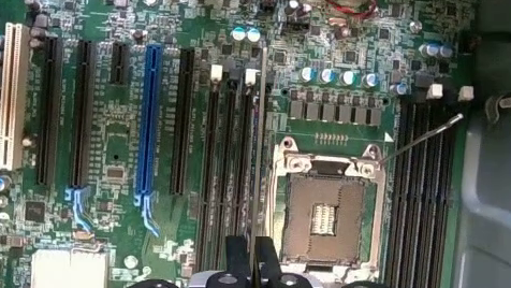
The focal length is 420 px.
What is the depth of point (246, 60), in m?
0.268
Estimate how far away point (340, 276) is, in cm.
27.2
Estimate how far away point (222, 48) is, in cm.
26.6
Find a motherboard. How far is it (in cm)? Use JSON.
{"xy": [111, 222], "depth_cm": 26.6}
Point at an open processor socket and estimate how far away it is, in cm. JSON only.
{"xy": [330, 205], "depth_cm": 27.3}
